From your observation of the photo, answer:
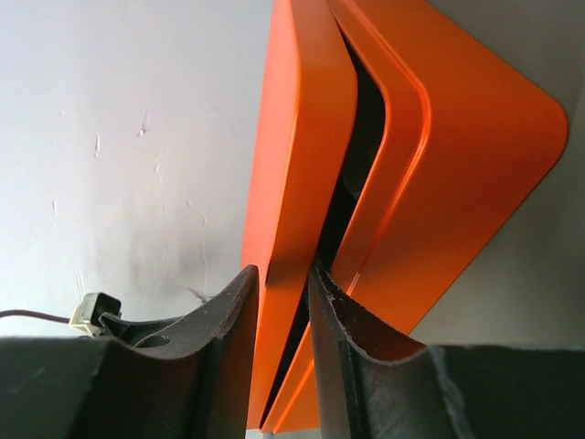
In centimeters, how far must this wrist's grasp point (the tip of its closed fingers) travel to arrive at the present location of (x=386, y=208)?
5.3

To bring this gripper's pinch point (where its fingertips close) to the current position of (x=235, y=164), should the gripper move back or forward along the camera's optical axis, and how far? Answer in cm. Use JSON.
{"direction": "forward", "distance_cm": 36.2}

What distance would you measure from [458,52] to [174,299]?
528 mm

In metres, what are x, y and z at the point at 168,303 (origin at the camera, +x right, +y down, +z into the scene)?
(-0.194, 0.126, 0.558)

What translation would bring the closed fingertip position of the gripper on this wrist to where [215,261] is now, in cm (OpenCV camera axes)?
(-11.5, 3.9, 40.2)

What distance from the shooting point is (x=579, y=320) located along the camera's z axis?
104 millimetres

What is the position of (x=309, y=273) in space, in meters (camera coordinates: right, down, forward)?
(0.006, 0.020, 0.137)

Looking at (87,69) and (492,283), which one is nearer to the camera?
(492,283)

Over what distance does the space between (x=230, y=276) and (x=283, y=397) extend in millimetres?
345

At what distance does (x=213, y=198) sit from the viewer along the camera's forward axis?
0.520m

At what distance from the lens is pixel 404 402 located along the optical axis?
39 mm

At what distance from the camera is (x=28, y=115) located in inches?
17.36

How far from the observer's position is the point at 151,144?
1.577 ft

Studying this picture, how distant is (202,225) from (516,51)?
460mm

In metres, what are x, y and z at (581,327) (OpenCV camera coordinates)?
(0.085, 0.031, 0.103)

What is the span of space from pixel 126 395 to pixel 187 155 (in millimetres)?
489

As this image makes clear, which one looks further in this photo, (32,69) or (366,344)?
(32,69)

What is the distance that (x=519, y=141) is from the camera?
104mm

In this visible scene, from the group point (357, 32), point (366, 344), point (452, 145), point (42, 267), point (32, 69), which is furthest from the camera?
point (42, 267)

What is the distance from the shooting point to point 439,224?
0.125m

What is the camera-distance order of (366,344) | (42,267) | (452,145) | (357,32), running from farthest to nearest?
(42,267), (357,32), (452,145), (366,344)

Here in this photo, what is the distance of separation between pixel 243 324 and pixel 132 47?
18.22 inches

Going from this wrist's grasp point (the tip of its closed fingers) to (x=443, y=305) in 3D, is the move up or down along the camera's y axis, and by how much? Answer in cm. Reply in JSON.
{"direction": "down", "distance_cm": 1.8}

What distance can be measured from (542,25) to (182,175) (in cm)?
45.2

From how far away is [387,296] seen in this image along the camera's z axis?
0.516 ft

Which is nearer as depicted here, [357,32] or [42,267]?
[357,32]

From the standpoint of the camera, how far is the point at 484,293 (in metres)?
0.140
